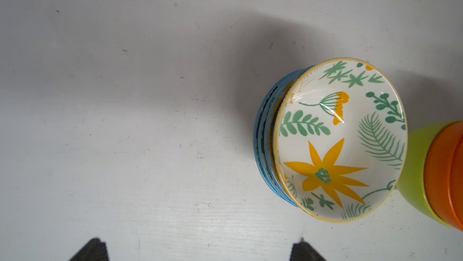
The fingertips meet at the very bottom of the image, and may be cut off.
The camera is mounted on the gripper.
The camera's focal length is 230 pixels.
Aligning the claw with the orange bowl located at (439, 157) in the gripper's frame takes 24cm right and 5cm down.
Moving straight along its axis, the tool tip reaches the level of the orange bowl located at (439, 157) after 13cm.
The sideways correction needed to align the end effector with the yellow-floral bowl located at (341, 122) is 14cm right.
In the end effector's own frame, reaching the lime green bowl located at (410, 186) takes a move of 24cm right, 9cm down and 14cm forward.
